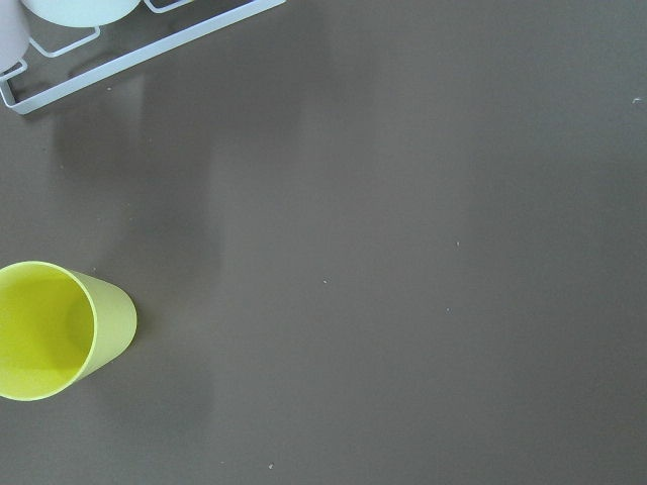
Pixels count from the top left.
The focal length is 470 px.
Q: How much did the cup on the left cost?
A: Can't tell from the photo.
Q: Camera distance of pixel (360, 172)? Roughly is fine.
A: Around 345 mm
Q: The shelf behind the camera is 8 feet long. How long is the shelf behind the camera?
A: 8 feet
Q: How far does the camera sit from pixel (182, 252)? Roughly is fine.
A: Around 339 mm
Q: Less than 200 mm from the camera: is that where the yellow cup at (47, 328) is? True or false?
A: False
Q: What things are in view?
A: A yellow cup, part of a white wire rack holding pale items, and a dark grey surface.
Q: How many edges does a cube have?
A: 12 edges
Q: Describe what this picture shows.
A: A yellow cup sits on a mostly empty dark grey surface, with part of a white rack holding pale items at the top left.
